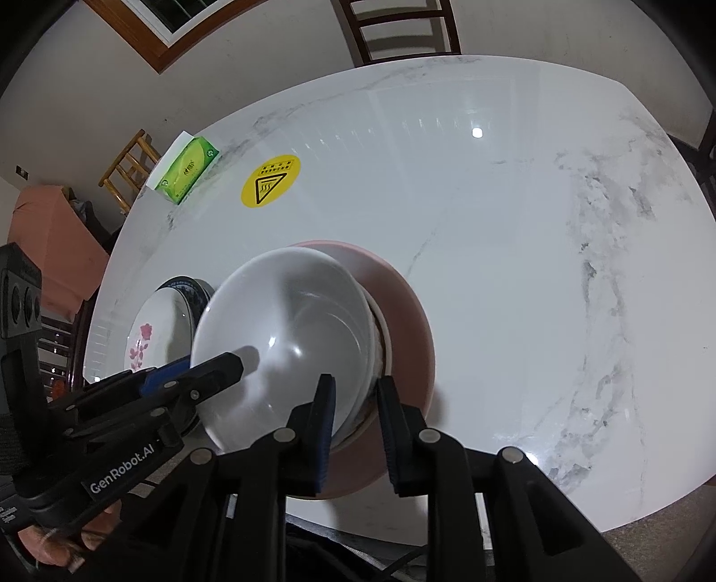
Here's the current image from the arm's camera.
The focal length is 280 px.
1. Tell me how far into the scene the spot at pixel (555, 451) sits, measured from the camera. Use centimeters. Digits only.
14.3
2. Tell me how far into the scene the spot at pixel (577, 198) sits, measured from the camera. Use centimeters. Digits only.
18.9
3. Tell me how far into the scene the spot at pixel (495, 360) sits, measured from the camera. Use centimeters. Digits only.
18.3
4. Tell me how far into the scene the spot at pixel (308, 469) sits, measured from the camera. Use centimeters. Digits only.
6.8
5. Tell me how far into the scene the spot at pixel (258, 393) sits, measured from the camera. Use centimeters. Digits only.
17.2
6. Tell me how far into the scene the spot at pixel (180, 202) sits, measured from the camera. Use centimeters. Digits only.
42.9
